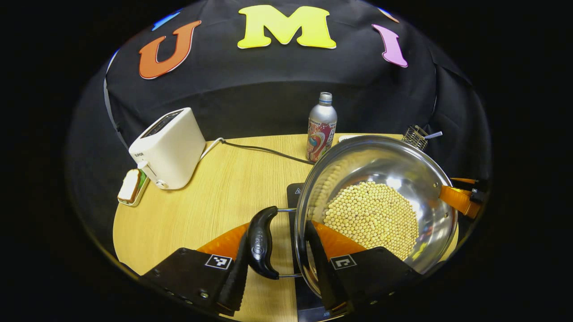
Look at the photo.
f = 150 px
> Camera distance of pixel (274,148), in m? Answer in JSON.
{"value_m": 0.396}
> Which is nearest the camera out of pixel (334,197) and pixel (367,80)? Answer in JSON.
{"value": "pixel (334,197)"}
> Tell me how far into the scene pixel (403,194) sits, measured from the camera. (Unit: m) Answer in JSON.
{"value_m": 0.176}
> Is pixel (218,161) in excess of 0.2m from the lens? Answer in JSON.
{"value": true}
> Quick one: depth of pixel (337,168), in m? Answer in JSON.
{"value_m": 0.177}
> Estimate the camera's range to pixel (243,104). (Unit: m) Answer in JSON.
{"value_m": 0.456}
